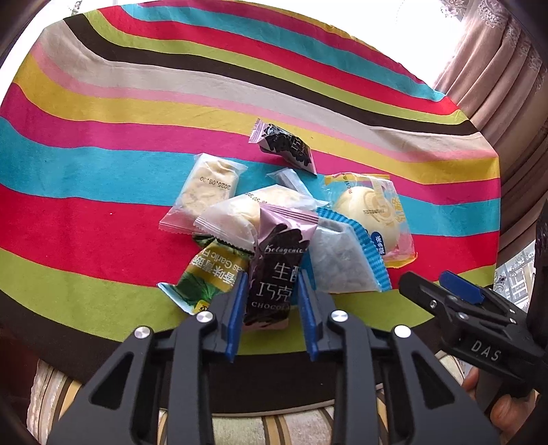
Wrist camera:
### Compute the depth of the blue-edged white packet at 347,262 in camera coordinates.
12.8 centimeters.

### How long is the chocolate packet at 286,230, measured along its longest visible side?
7.3 centimeters.

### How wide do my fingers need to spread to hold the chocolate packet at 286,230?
2.7 centimeters.

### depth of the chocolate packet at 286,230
11.7 centimeters.

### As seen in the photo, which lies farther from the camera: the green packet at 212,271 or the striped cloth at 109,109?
The striped cloth.

